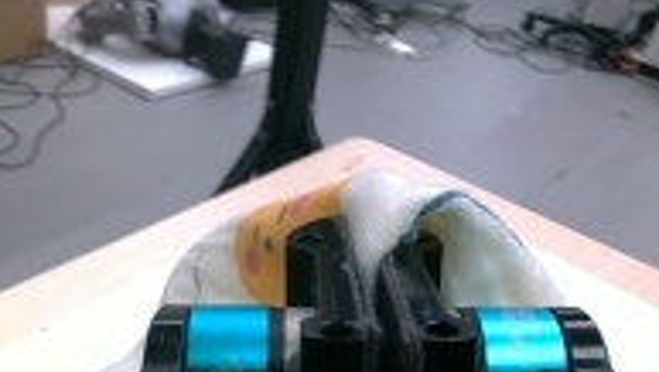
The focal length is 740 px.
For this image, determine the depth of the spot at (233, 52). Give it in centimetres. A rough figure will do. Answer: About 256 cm.
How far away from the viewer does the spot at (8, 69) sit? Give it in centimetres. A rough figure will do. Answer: I'd estimate 242 cm.
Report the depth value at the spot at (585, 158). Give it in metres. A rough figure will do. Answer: The camera is 2.56 m from the spot at (585, 158).
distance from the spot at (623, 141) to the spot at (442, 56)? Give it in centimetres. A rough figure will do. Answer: Close to 86 cm.
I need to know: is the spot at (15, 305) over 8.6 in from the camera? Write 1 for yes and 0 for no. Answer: 1
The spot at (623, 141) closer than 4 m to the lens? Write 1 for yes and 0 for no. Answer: 1
